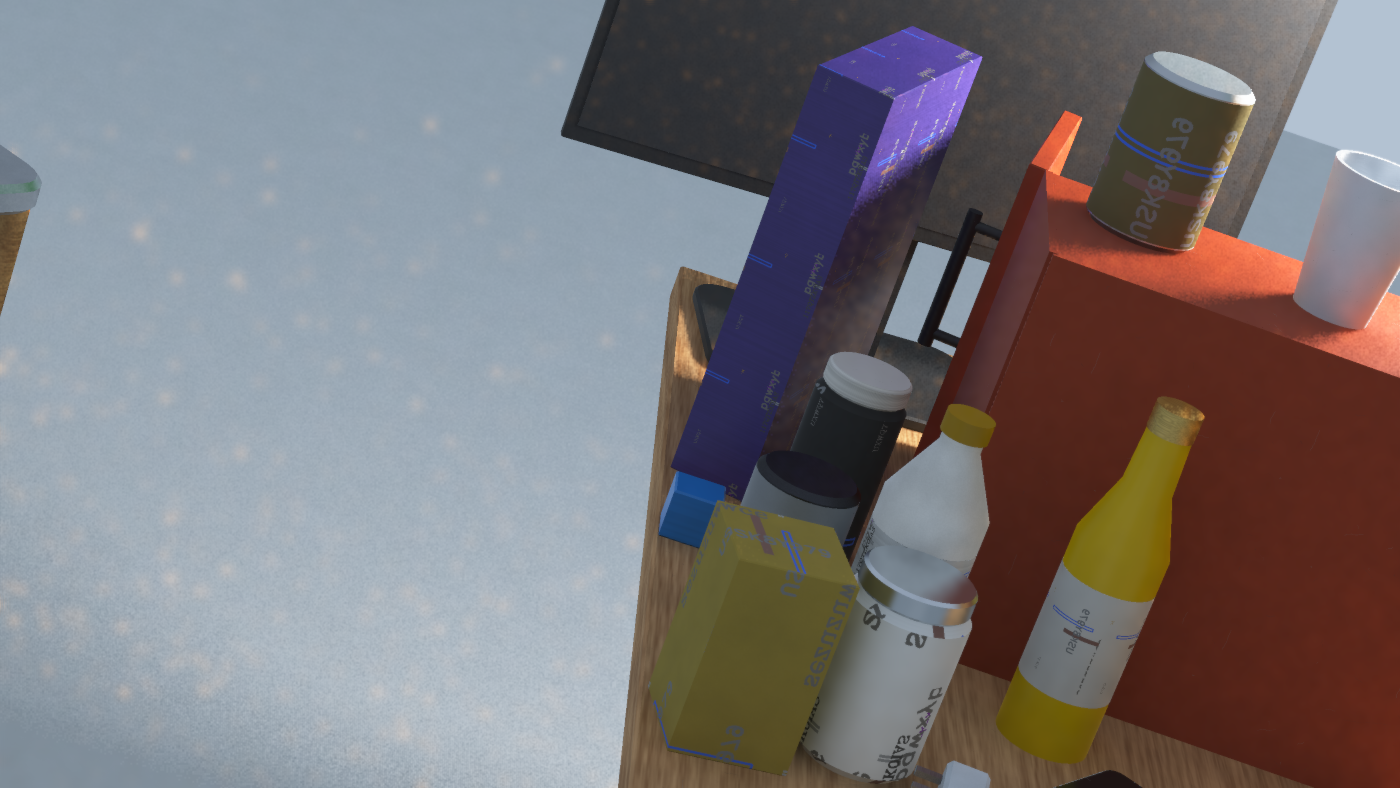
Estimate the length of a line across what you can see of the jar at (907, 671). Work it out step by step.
Physical size ≈ 6.8 cm
Opposite edges: (836, 649), (948, 685)
Size in pixels = √((948 - 836)² + (685 - 649)²) = 118 px
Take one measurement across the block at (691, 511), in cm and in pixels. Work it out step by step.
Physical size ≈ 4.3 cm
Opposite edges: (681, 542), (702, 479)
Size in pixels = √((702 - 681)² + (542 - 479)²) = 66 px
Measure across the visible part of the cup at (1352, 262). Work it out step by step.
Physical size ≈ 11.3 cm
Opposite edges: (1334, 323), (1383, 159)
Size in pixels = √((1383 - 1334)² + (323 - 159)²) = 171 px
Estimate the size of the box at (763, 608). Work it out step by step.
Physical size ≈ 14.5 cm
Opposite edges: (708, 759), (797, 519)
Size in pixels = √((797 - 708)² + (759 - 519)²) = 256 px
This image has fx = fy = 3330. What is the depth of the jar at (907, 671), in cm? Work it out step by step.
Distance = focal length × physical size / size in pixels = 3330 × 6.8 / 118 = 191.9 cm
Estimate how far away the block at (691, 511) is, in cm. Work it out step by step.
Distance = focal length × physical size / size in pixels = 3330 × 4.3 / 66 = 217.0 cm
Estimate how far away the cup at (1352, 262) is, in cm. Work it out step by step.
Distance = focal length × physical size / size in pixels = 3330 × 11.3 / 171 = 220.1 cm
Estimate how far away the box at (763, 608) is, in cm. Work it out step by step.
Distance = focal length × physical size / size in pixels = 3330 × 14.5 / 256 = 188.6 cm
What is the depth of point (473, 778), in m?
3.178
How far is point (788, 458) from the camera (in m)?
1.999
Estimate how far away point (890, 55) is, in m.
2.229
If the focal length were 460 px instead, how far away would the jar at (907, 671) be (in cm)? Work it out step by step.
Distance = focal length × physical size / size in pixels = 460 × 6.8 / 118 = 26.5 cm
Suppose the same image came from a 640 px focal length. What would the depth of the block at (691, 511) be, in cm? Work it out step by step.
Distance = focal length × physical size / size in pixels = 640 × 4.3 / 66 = 41.7 cm
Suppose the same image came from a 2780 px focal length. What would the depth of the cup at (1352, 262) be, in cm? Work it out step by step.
Distance = focal length × physical size / size in pixels = 2780 × 11.3 / 171 = 183.7 cm
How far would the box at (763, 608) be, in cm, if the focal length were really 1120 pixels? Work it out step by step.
Distance = focal length × physical size / size in pixels = 1120 × 14.5 / 256 = 63.4 cm
